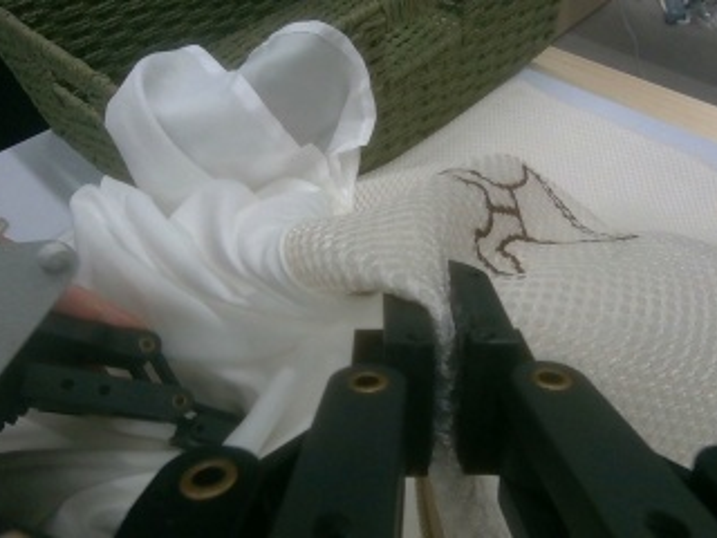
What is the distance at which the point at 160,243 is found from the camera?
0.567 feet

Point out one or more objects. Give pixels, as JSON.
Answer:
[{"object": "mesh laundry bag", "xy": [632, 303]}]

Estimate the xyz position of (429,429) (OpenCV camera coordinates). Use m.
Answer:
(0.012, 0.026, 0.079)

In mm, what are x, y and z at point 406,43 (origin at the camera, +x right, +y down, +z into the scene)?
(31, -143, 306)

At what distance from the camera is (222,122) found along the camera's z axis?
0.212 meters

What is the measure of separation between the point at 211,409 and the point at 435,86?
10.81 inches

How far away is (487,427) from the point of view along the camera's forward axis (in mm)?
77

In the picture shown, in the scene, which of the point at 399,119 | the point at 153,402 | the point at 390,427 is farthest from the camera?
the point at 399,119

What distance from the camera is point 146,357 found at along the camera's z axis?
0.555ft

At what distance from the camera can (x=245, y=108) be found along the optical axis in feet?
0.700

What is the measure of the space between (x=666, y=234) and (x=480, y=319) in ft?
0.938

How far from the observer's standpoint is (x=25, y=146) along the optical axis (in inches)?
16.13

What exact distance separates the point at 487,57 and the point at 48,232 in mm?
350

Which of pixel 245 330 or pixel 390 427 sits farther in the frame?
pixel 245 330

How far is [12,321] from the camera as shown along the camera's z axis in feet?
0.318

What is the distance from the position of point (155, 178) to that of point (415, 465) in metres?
0.178

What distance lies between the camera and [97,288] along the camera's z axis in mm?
178

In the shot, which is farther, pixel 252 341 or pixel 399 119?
pixel 399 119
